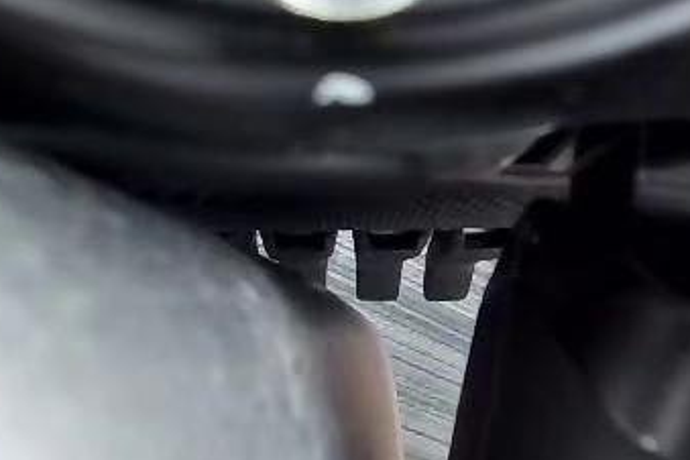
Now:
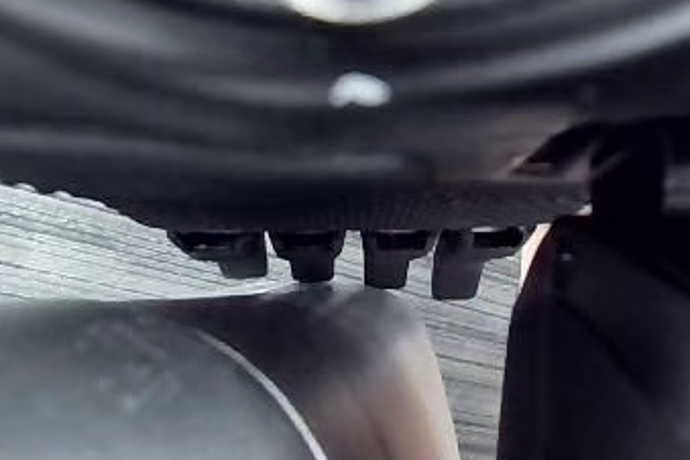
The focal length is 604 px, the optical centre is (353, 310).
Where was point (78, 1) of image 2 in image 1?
moved
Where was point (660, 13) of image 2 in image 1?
moved
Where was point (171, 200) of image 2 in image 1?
on the gripper
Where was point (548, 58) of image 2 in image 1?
moved
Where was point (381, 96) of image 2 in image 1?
moved
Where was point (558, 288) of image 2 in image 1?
on the gripper
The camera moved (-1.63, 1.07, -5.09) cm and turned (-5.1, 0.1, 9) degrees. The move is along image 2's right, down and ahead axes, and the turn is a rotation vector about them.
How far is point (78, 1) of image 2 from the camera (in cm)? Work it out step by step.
In image 1: it moved, so can't triangulate
Estimated depth ~ 4.5 cm
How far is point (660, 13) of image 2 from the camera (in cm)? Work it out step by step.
In image 1: it moved, so can't triangulate
Estimated depth ~ 4.3 cm
